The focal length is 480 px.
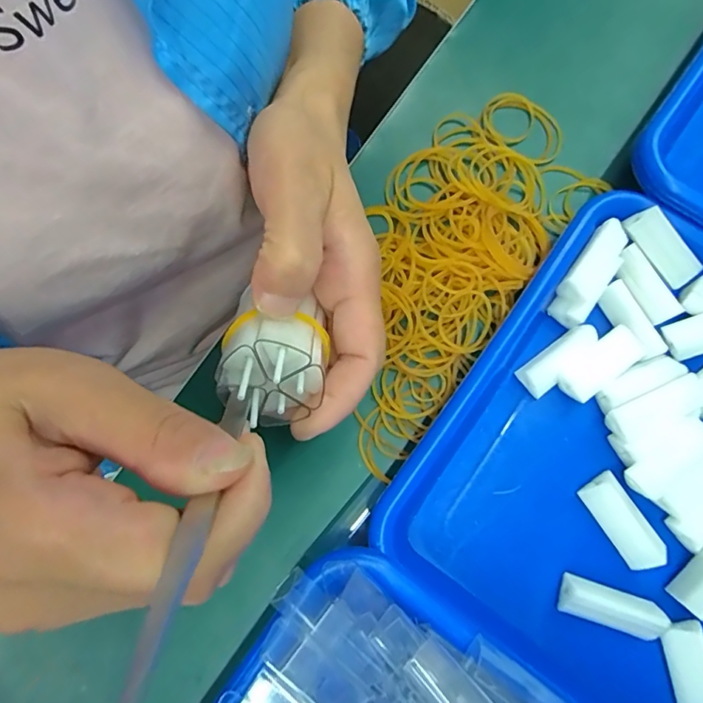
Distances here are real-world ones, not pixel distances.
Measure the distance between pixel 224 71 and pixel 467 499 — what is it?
0.741 feet

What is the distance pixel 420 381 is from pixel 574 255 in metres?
0.107

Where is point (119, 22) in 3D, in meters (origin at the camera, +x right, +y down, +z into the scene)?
(-0.079, -0.111, 0.161)

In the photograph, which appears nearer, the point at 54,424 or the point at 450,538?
the point at 54,424

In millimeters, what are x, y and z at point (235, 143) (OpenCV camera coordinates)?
(-50, -90, 207)

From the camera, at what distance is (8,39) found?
0.141 metres

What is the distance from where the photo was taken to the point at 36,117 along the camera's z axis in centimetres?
15.8

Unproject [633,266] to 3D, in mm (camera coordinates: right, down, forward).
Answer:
(156, -47, 264)

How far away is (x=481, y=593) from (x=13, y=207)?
0.861 feet

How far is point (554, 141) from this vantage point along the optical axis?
303 millimetres

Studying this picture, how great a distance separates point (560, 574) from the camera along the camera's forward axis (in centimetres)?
24.1

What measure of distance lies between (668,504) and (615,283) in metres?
0.118

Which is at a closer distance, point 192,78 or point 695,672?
point 192,78

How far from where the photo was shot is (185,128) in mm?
190

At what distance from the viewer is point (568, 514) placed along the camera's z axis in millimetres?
247

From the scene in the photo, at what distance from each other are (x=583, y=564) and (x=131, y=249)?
26.6cm

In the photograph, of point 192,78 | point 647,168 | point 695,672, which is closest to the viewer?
point 192,78

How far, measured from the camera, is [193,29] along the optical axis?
0.171 metres

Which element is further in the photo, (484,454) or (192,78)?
(484,454)

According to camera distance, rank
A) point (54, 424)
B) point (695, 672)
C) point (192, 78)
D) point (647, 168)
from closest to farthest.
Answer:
point (54, 424), point (192, 78), point (695, 672), point (647, 168)

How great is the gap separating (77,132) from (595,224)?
24.9cm

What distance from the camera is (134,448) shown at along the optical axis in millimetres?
122

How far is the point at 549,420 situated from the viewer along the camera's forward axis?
0.852 ft
